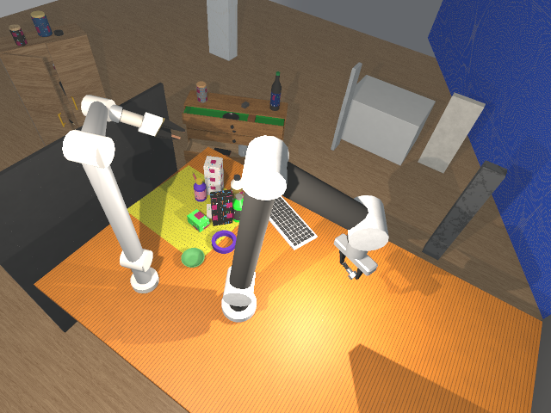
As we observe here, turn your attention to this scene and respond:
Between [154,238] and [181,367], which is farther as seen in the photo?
[154,238]

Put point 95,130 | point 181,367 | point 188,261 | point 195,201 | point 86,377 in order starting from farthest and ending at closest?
point 86,377, point 195,201, point 188,261, point 181,367, point 95,130

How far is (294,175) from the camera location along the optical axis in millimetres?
792

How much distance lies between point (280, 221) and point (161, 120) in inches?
25.79

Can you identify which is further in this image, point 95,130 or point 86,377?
point 86,377

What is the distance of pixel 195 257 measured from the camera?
1.46 m

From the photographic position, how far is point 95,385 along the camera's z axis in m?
1.92

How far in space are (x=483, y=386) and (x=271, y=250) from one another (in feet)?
2.96

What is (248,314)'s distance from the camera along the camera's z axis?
4.248ft

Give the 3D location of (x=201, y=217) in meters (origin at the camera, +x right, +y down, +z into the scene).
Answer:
(-0.319, 0.047, 1.549)

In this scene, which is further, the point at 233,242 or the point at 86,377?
the point at 86,377

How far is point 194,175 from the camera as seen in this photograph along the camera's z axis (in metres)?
1.76

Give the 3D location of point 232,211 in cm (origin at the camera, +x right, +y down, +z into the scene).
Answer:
(-18.6, 2.1, 156.3)

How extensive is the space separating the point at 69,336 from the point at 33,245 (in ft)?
2.46

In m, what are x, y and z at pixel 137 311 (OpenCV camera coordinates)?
(-0.503, 0.384, 1.301)

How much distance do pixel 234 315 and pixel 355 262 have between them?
0.52 meters

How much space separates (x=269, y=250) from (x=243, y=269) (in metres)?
0.46

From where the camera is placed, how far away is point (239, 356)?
123.1cm

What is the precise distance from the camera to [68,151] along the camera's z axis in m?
0.82

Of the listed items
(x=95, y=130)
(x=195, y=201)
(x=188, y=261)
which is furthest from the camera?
(x=195, y=201)

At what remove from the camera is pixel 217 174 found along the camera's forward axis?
158.5 centimetres

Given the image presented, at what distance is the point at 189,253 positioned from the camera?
57.82 inches

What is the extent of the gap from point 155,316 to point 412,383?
932mm
